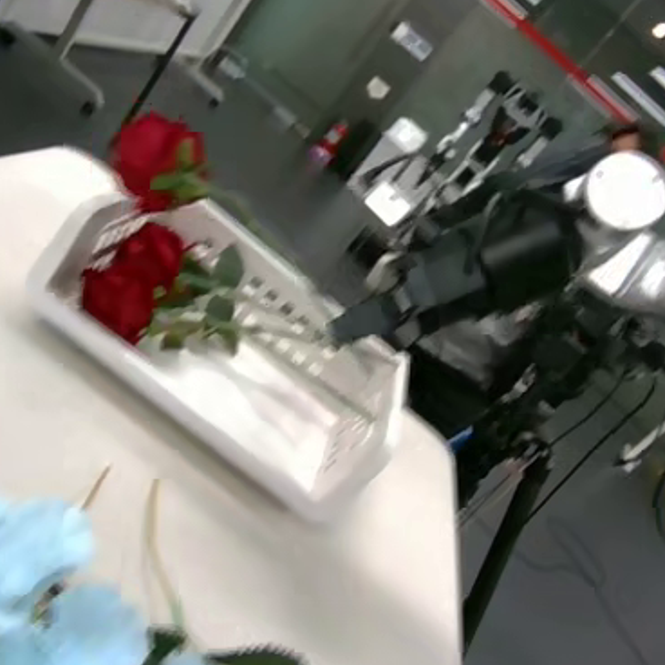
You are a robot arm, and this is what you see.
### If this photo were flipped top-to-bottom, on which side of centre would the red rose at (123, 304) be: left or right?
Left.

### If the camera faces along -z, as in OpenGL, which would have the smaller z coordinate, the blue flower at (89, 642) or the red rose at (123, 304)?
The red rose.

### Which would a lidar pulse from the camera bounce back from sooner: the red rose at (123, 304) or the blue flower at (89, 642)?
The blue flower.

